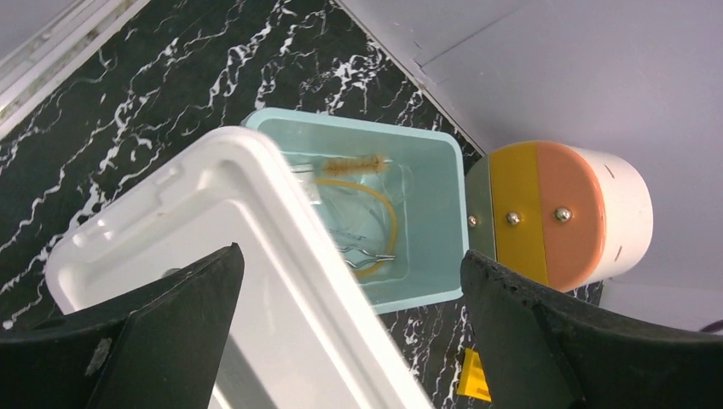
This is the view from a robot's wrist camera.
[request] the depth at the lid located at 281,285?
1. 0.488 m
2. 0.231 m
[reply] 2
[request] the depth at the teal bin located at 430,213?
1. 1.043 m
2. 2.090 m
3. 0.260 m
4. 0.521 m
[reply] 4
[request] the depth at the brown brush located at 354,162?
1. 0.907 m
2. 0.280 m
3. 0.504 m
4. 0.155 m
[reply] 3
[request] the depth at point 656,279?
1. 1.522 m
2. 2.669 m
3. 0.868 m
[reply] 3
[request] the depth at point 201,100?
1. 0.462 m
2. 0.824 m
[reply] 1
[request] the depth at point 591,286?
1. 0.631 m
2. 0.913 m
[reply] 2
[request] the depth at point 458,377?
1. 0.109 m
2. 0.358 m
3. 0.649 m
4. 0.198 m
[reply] 3
